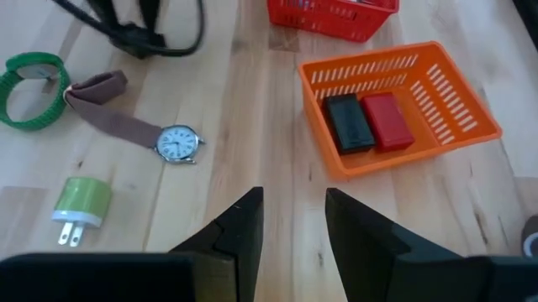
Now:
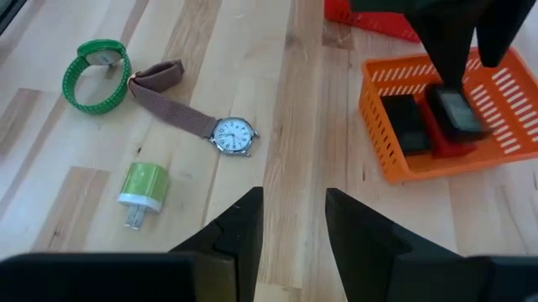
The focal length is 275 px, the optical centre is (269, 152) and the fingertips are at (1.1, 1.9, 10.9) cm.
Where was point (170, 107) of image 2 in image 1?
[111, 118]
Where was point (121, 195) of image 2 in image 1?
[55, 213]
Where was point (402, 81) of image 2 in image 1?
[343, 81]
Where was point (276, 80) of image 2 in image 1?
[221, 87]
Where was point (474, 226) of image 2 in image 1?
[416, 216]
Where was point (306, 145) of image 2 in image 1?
[252, 149]
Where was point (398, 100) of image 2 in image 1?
[340, 99]
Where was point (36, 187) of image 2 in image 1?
out of view
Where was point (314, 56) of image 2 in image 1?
[261, 60]
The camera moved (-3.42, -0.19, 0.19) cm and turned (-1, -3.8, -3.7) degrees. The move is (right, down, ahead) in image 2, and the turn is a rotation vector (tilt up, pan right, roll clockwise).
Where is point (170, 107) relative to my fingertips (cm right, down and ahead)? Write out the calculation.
In image 1: (111, 118)
Lens distortion: small
With the camera's turn undone = (111, 118) rotated by (1, 3.8, 3.7) degrees = (137, 105)
Disparity in x = 137 - 170 = -33 px
Pixels from centre = 137 - 269 = -132 px
Depth = (focal length × move right - pixels from centre × move ahead) / disparity = (275 × (-3.42) - (-132) × 0.19) / (-33) = (-940.5 - (-25.08)) / (-33) = -915.42 / (-33) = 27.7 cm
Right of the camera = (x - centre x) × depth / focal length = (170 - 269) × 27.7 / 275 = -10.0 cm
Down from the camera = (y - centre y) × depth / focal length = (107 - 152) × 27.7 / 275 = -4.5 cm
From the fingertips = (right, down, depth) - fingertips = (-10.0, -4.5, 27.7) - (1.1, 1.9, 10.9) = (-11.1, -6.4, 16.8) cm
If I closed now, would that point be between the fingertips? no
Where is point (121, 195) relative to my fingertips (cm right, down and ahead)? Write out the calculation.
In image 1: (55, 213)
Lens distortion: small
With the camera's turn undone = (55, 213) rotated by (1, 3.8, 3.7) degrees = (80, 193)
Disparity in x = 80 - 121 = -41 px
Pixels from centre = 80 - 269 = -189 px
Depth = (focal length × move right - pixels from centre × move ahead) / disparity = (275 × (-3.42) - (-189) × 0.19) / (-41) = (-940.5 - (-35.91)) / (-41) = -904.59 / (-41) = 22.1 cm
Right of the camera ≈ -12.1 cm
Down from the camera ≈ 3.5 cm
From the fingertips = (right, down, depth) - fingertips = (-12.1, 3.5, 22.1) - (1.1, 1.9, 10.9) = (-13.2, 1.6, 11.2) cm
If I closed now, would that point be between the fingertips? no
